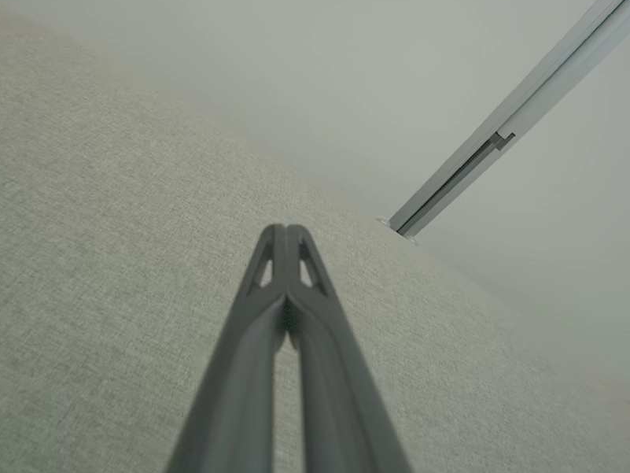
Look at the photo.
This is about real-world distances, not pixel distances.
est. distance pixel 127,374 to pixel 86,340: 2.5 centimeters
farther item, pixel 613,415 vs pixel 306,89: Pixel 306,89
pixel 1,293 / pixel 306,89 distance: 59.1 centimeters
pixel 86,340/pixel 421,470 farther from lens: Pixel 421,470
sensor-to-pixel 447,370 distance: 31.6 centimeters
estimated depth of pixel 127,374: 17.7 centimeters
